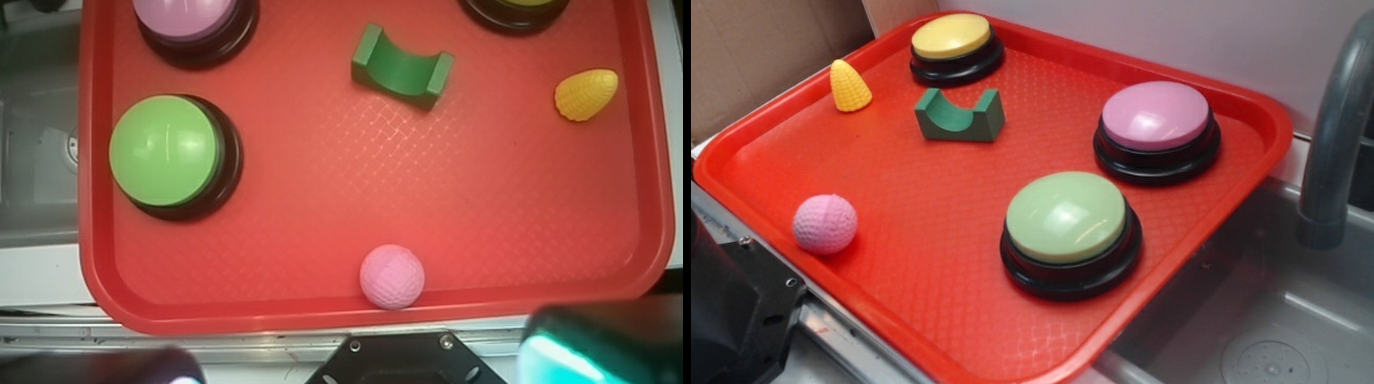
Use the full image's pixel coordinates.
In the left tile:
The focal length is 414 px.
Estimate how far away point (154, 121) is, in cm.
25.7
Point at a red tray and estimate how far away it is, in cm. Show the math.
Location: (363, 200)
Edge pixels: (80, 127), (663, 127)
Span in pixels = 663 - 80 = 583 px
True span ≈ 41.8 cm
Depth = focal length * true span / span in pixels = 414 * 41.8 / 583 = 29.7 cm
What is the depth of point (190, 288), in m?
0.289
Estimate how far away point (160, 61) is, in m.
0.296
